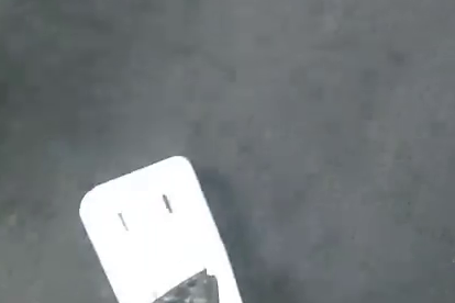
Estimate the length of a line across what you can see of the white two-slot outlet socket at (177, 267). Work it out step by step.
Real size: about 3.5 cm
Edge pixels: (114, 292), (226, 248)
Size in pixels = sqrt((226 - 114)^2 + (292 - 248)^2) = 120 px
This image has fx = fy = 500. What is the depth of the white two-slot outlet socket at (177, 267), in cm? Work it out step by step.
Depth = focal length * real size / size in pixels = 500 * 3.5 / 120 = 14.6 cm
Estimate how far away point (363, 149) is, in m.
0.157
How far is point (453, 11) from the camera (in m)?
0.157
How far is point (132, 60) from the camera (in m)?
0.143
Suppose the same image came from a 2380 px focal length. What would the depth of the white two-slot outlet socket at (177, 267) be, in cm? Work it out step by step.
Depth = focal length * real size / size in pixels = 2380 * 3.5 / 120 = 69.4 cm
